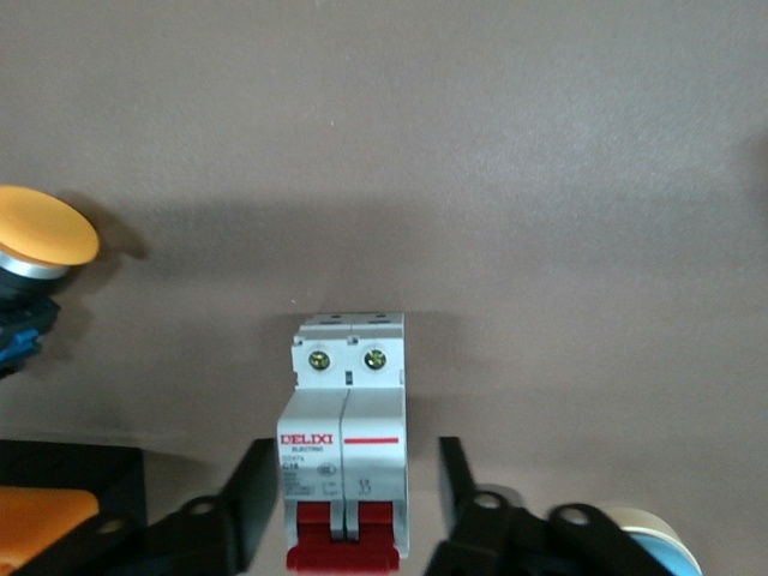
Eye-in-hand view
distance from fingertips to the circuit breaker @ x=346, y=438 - 3.9 centimeters
